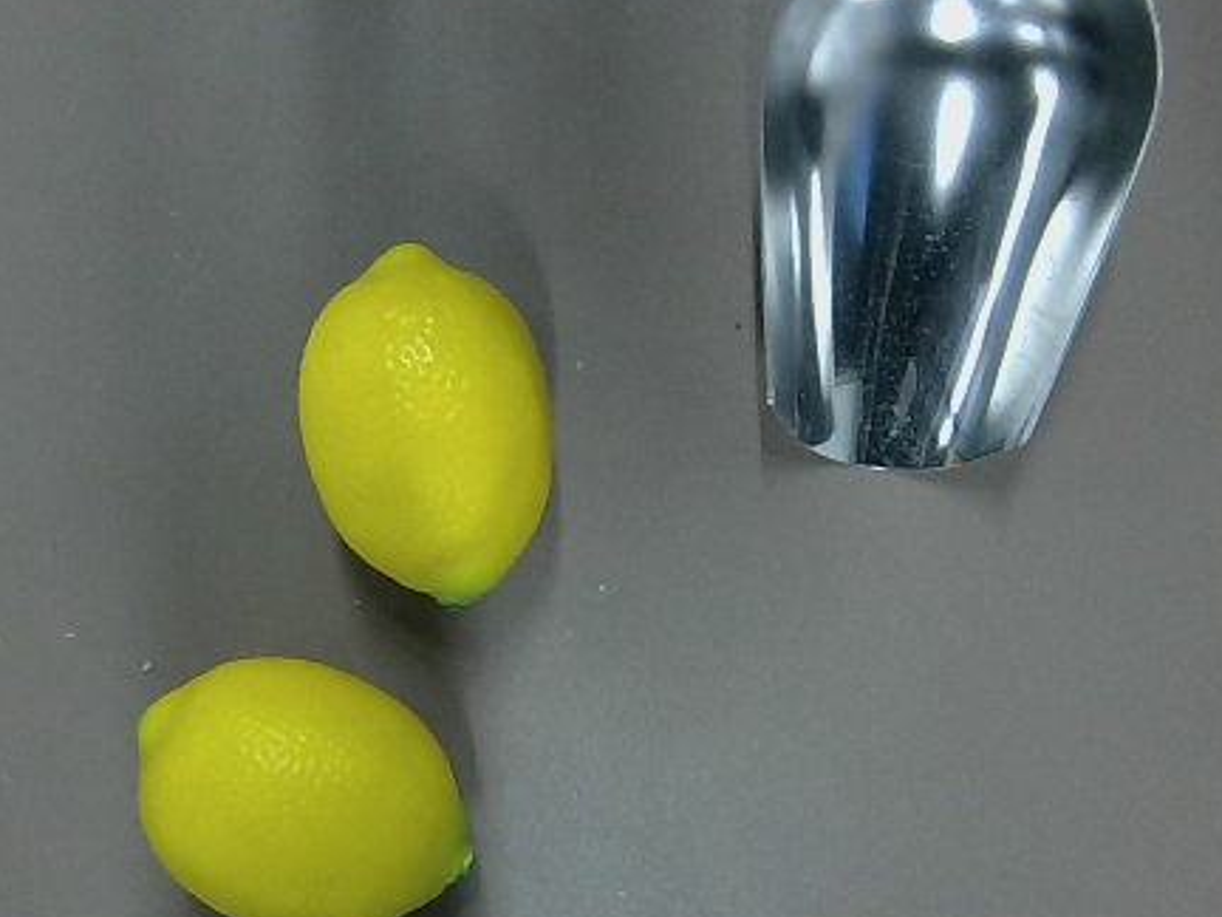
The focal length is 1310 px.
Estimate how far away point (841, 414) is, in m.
0.358
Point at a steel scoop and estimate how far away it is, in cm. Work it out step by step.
Location: (963, 86)
Endpoints: (770, 66), (1129, 186)
Size in the image = √((1129 - 770)² + (186 - 66)²) = 379 px
Real size ≈ 9.5 cm
Depth = focal length · real size / size in the image = 1310 · 9.5 / 379 = 32.8 cm
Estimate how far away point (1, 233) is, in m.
0.384
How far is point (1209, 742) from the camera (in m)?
0.364
